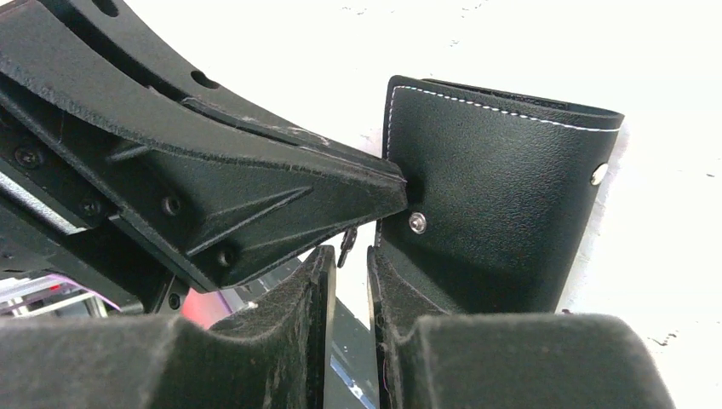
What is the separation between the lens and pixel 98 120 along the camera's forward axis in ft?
0.298

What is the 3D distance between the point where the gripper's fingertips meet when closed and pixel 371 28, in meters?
0.097

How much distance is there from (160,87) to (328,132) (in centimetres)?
10.1

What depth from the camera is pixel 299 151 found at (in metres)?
0.122

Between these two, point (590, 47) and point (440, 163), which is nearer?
point (590, 47)

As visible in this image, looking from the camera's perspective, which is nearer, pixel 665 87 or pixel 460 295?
pixel 665 87

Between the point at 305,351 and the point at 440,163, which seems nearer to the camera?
the point at 305,351

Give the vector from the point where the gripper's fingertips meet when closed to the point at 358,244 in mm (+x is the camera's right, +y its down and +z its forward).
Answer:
(2, 3, 64)

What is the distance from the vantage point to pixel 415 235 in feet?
0.479

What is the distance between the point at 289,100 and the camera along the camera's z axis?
22.3 centimetres

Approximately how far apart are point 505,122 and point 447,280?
0.064m

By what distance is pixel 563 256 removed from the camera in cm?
11.2

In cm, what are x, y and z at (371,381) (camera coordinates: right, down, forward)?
(0.6, 11.5, 24.2)

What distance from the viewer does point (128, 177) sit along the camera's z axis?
0.110 meters

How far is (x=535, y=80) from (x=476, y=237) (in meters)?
0.054

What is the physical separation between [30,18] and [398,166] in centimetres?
11.1

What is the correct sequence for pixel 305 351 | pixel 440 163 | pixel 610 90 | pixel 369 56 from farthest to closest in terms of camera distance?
pixel 369 56 → pixel 440 163 → pixel 610 90 → pixel 305 351

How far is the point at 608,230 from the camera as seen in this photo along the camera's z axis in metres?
0.113

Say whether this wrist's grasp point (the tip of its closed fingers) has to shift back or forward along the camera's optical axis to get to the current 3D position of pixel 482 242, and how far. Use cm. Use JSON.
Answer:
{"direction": "back", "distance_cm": 2.4}

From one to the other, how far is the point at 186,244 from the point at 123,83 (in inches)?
2.14

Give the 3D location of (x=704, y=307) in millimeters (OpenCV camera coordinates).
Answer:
(93, 27, 100)

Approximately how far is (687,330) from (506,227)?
5.7cm

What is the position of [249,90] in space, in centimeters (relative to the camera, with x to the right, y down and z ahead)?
(-8.0, -8.1, 25.9)

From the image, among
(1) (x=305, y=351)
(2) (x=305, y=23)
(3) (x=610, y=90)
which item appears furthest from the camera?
(2) (x=305, y=23)

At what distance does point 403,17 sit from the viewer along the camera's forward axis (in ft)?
0.480

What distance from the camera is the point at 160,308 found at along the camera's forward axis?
0.414ft

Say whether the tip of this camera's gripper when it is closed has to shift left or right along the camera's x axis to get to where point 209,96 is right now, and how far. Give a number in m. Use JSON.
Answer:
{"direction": "left", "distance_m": 0.045}
